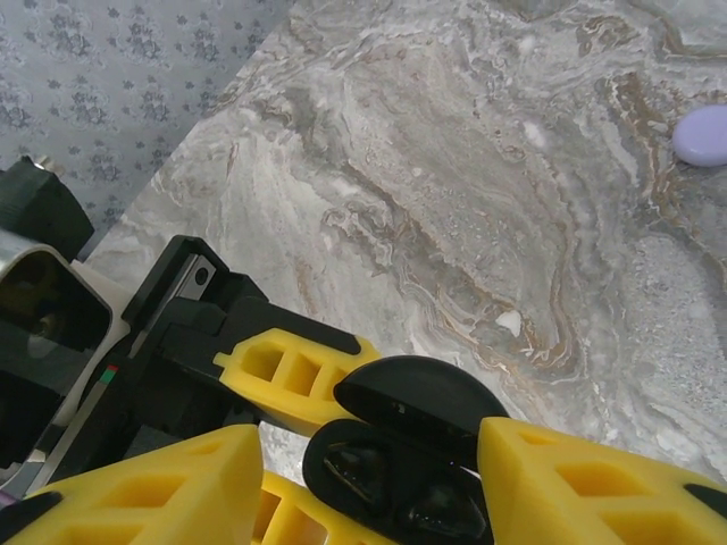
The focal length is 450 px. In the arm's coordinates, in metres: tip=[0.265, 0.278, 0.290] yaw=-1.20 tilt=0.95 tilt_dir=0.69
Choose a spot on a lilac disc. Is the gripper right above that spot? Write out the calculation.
Lilac disc: pixel (700, 133)
Spot straight below the gripper: (394, 445)
Error right in the picture ≈ 0.170 m
Error up in the picture ≈ 0.225 m
Picture right, in the arm's axes = (cos(yaw), sin(yaw)) = (cos(-1.20), sin(-1.20)) = (0.362, -0.932)
Picture up, in the arm's axes = (-sin(yaw), cos(yaw)) = (0.932, 0.362)
Move = error right · picture right + error up · picture up = 0.170 · (0.362, -0.932) + 0.225 · (0.932, 0.362) = (0.271, -0.077) m
Target = tip + move = (0.265, 0.278) + (0.271, -0.077) = (0.536, 0.201) m
Length of the move = √(0.271² + (-0.077)²) = 0.282 m
Lined up (within 0.02 m)? 0.282 ≥ 0.02, so no
